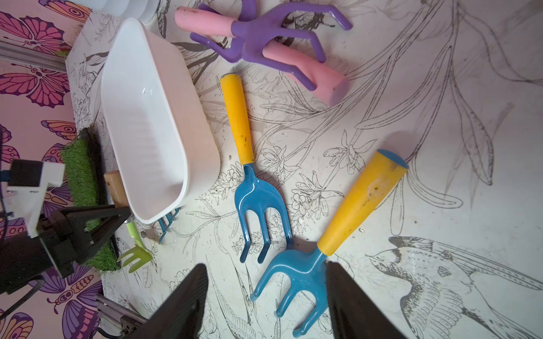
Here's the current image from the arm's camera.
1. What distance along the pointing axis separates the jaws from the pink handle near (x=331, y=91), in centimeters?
10.7 centimeters
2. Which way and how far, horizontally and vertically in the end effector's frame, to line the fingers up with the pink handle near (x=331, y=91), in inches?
right: 2.1 inches and up: 2.7 inches
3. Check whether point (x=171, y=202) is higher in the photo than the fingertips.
yes
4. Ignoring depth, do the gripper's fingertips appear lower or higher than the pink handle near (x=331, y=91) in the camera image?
lower
